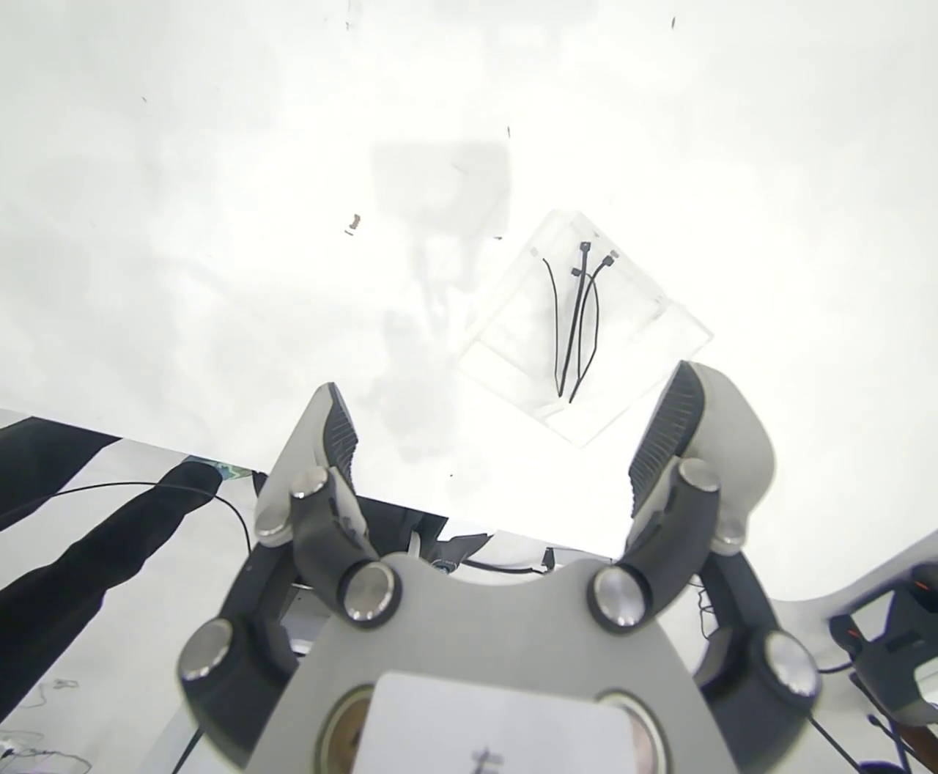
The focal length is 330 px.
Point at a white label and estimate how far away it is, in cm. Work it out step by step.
Location: (425, 724)
Edge pixels: (366, 723), (629, 723)
Apparent size = 629 - 366 = 263 px
Actual size ≈ 3.5 cm
Depth = focal length × actual size / apparent size = 330 × 3.5 / 263 = 4.4 cm
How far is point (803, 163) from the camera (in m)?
0.16
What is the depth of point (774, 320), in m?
0.20
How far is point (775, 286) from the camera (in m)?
0.18
